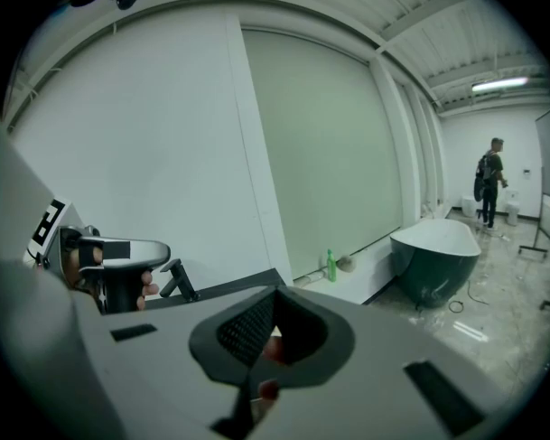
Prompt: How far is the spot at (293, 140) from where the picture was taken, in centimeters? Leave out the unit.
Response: 76.3

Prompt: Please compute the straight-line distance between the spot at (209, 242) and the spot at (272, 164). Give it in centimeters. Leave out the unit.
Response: 52.8

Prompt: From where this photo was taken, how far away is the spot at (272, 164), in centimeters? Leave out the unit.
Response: 74.7

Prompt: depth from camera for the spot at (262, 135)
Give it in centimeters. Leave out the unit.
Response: 53.2

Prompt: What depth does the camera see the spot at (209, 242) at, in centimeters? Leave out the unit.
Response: 53.3

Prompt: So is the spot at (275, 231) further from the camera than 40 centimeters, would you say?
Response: yes

